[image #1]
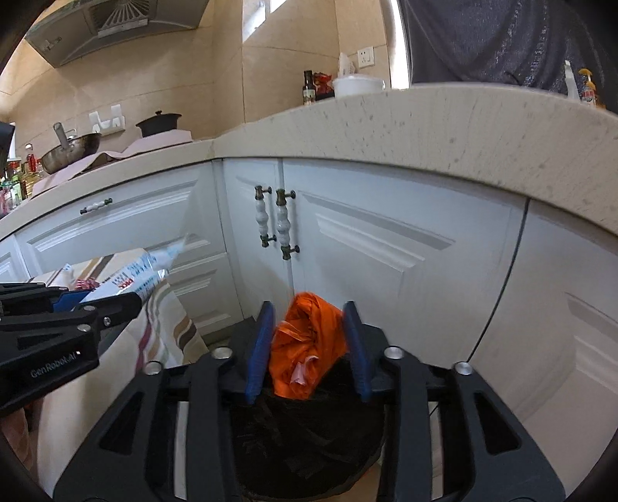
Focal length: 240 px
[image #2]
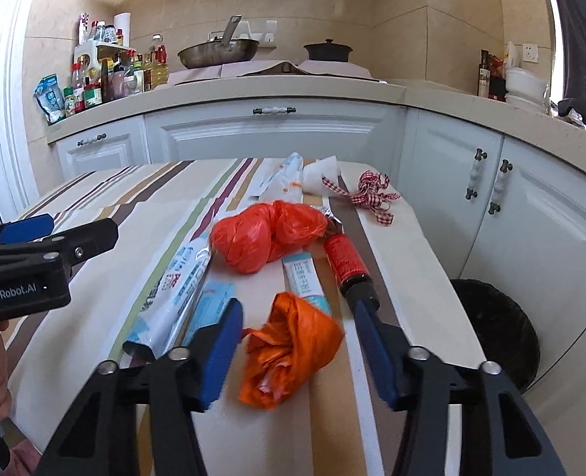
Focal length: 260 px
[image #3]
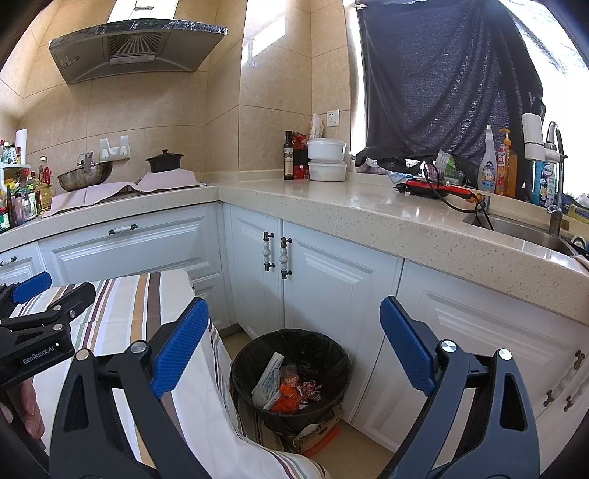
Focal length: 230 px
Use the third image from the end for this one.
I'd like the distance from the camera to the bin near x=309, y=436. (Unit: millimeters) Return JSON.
{"result_mm": 305}

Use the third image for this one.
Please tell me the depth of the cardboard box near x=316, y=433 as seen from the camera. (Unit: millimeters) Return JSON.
{"result_mm": 415}

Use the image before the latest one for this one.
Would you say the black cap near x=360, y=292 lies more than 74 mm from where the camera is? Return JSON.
{"result": true}

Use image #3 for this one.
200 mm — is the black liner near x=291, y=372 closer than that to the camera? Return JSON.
{"result": false}

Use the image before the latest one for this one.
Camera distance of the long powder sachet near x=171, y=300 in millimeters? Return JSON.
{"result_mm": 142}

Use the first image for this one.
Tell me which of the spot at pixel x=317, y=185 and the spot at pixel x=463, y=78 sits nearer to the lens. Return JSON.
{"result": "spot at pixel x=317, y=185"}

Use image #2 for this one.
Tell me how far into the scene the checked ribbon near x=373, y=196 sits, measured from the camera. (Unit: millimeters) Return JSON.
{"result_mm": 281}

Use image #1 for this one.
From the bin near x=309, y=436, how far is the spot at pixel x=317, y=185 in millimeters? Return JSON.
{"result_mm": 395}

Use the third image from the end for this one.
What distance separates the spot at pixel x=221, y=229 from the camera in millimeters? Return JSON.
{"result_mm": 763}

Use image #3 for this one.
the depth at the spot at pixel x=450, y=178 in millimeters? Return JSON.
{"result_mm": 697}

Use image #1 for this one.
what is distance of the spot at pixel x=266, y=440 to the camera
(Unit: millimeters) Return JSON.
{"result_mm": 311}

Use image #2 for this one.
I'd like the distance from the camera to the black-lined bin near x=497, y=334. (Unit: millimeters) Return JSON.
{"result_mm": 379}

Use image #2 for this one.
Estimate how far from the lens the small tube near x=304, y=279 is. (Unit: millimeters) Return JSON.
{"result_mm": 183}

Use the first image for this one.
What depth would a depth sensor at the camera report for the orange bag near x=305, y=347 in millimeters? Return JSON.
{"result_mm": 115}

